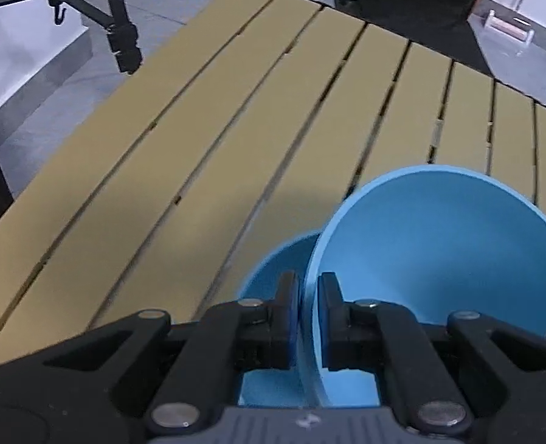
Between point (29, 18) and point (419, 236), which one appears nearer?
point (419, 236)

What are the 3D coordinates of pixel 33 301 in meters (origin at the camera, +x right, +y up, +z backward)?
(-0.169, -0.059, -0.286)

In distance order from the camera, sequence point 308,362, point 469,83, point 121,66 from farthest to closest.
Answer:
point 121,66 > point 469,83 > point 308,362

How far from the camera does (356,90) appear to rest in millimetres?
447

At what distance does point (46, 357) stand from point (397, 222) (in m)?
0.173

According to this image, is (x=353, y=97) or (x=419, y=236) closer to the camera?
(x=419, y=236)

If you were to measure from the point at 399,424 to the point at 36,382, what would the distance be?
0.193 ft

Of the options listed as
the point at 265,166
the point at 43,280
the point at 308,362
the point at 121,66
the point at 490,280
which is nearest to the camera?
the point at 308,362

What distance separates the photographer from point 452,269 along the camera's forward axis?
0.730 feet

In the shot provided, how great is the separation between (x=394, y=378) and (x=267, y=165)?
317mm

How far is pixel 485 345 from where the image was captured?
0.080 meters

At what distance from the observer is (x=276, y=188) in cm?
36.6

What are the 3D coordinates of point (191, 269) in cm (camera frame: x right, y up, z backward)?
(-5.8, -3.4, -32.0)

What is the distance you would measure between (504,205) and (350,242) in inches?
3.12

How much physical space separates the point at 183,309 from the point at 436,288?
16.7 cm

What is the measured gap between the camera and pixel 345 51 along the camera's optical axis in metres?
0.480

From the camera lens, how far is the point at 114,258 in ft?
1.033

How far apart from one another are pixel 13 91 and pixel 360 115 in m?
0.859

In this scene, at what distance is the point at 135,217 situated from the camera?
33.4 centimetres

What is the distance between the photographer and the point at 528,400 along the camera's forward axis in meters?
0.058

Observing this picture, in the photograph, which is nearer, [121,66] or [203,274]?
[203,274]

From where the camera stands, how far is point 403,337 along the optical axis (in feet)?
0.289

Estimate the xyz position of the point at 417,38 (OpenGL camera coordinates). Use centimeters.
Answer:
(31.9, 40.6, -91.2)
